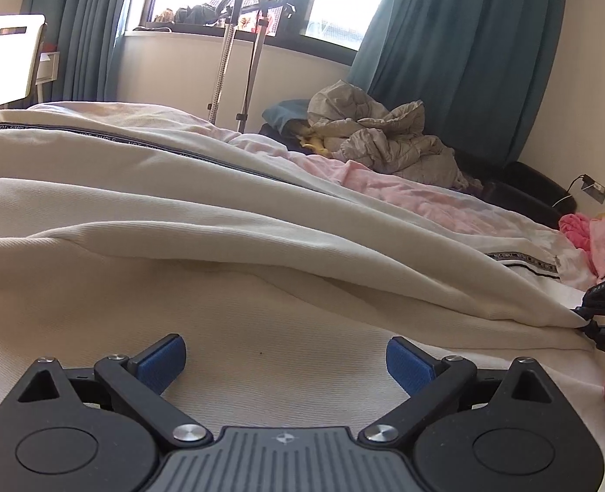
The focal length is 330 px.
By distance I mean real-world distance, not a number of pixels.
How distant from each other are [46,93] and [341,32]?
160.0 cm

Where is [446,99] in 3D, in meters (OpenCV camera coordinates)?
(0.788, -0.796, 1.520)

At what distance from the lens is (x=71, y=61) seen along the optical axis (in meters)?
1.145

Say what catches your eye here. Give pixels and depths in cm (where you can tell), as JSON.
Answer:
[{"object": "metal stand", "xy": [255, 62], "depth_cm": 111.5}, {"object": "white chair", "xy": [6, 60]}]

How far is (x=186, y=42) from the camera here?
1306 mm

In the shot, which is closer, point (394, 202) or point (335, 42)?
point (394, 202)

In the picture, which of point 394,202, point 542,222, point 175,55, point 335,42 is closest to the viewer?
point 394,202

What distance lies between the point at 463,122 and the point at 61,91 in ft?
7.257

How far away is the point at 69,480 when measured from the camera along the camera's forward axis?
36mm

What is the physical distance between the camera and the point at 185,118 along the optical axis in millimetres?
415

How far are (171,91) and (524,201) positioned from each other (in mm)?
1705

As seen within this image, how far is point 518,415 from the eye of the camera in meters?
0.057

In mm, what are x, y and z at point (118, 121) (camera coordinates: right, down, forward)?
(-245, -171, 366)

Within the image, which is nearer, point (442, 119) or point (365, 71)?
point (365, 71)

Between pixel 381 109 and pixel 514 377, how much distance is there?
1.431 meters

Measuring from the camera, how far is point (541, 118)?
5.108 feet

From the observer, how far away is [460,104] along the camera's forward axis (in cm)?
156.6

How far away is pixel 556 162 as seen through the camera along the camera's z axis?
1450mm
